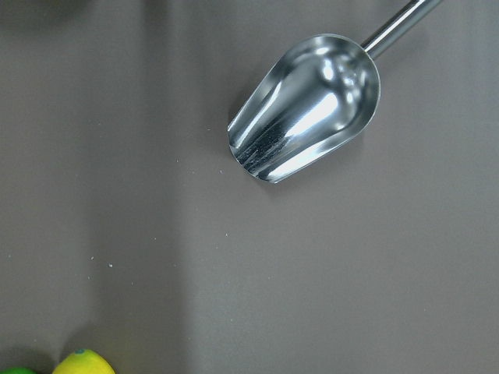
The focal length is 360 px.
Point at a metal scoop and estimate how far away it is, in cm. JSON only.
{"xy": [308, 105], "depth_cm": 33.4}
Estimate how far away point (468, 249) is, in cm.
37.1
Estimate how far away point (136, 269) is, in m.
0.359
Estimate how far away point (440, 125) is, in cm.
36.4
